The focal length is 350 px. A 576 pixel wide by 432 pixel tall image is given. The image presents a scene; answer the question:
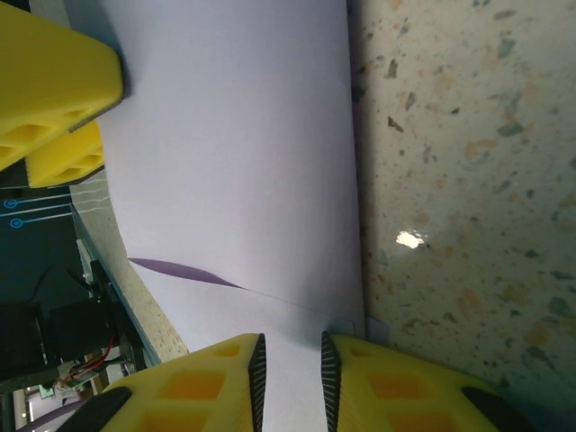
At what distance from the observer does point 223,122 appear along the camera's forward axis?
9.9 cm

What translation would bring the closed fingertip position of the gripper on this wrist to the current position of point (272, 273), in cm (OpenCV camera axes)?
(-0.7, -1.9, 1.3)

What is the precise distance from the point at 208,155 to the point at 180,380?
6.6 cm

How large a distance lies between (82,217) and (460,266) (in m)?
0.59

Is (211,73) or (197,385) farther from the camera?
(211,73)

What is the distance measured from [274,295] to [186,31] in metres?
0.08

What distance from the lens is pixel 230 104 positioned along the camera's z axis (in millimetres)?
94

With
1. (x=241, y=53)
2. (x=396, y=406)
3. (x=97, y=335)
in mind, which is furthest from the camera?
(x=97, y=335)

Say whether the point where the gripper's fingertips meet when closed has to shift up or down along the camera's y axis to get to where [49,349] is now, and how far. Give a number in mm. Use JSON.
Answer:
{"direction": "down", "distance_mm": 101}

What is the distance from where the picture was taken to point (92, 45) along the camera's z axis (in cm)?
10.2

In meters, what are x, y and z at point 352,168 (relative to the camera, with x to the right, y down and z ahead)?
(0.014, -0.011, 0.077)

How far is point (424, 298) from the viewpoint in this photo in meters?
0.07

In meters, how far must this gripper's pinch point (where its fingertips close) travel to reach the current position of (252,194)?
0.04

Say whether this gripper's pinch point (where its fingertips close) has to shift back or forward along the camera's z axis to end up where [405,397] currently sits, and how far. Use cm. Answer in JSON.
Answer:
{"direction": "back", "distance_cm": 2.7}

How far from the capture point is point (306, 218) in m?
0.09

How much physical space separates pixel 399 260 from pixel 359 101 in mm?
35

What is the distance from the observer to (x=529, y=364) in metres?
0.06

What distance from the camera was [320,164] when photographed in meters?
0.08

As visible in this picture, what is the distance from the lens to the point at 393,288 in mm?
78

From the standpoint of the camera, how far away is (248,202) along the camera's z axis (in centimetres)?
10.3

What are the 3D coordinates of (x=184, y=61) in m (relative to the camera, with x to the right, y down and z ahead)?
(-0.031, -0.046, 0.102)

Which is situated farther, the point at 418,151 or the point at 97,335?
the point at 97,335

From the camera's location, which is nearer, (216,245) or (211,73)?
(211,73)

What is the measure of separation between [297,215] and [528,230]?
0.05 meters

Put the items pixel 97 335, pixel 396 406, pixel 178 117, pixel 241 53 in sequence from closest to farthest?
pixel 396 406 → pixel 241 53 → pixel 178 117 → pixel 97 335

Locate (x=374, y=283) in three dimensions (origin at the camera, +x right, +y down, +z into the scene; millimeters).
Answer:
(20, 15, 82)

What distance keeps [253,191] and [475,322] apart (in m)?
0.06
